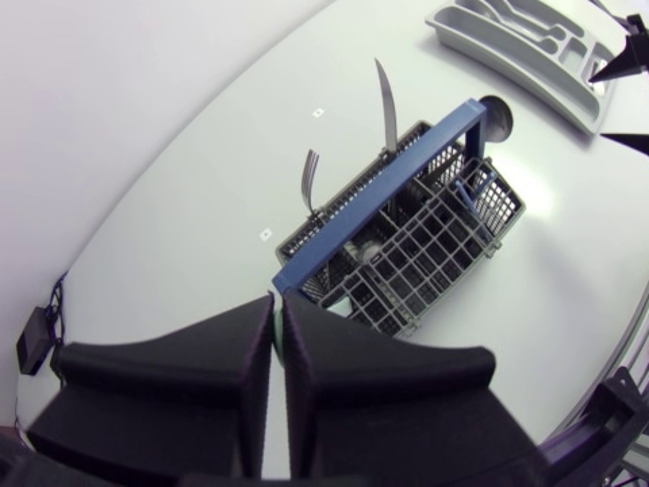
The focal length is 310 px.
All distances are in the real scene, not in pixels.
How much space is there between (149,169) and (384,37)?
0.605 m

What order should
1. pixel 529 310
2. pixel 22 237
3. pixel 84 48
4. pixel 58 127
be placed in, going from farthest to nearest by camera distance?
pixel 22 237 → pixel 58 127 → pixel 84 48 → pixel 529 310

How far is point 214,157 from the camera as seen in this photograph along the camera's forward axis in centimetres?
55.5

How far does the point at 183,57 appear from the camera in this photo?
508 millimetres

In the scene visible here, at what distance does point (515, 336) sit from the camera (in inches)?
12.41

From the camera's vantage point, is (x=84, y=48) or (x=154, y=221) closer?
(x=84, y=48)

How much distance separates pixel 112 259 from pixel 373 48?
72.6cm

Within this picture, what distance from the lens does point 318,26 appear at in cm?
59.0

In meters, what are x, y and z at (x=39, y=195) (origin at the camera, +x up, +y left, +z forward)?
(0.096, 0.628, 0.457)

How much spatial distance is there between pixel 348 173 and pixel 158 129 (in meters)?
0.458

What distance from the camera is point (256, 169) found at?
510mm

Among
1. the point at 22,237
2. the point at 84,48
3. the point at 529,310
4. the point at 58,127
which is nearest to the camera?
the point at 529,310

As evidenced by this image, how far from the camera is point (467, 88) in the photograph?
42.8 cm

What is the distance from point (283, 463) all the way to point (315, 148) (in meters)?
0.485

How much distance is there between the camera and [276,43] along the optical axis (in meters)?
0.628

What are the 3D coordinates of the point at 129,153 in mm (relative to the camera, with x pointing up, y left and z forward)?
(203, 441, 574)

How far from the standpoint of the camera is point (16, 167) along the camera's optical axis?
1.231 feet

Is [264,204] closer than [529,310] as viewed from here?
No

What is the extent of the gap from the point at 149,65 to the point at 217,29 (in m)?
0.168

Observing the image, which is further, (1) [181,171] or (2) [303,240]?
(1) [181,171]

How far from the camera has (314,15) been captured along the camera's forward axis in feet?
2.058

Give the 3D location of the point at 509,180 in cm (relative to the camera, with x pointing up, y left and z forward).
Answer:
(8.1, -26.4, 37.1)

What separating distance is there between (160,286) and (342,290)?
39.2cm
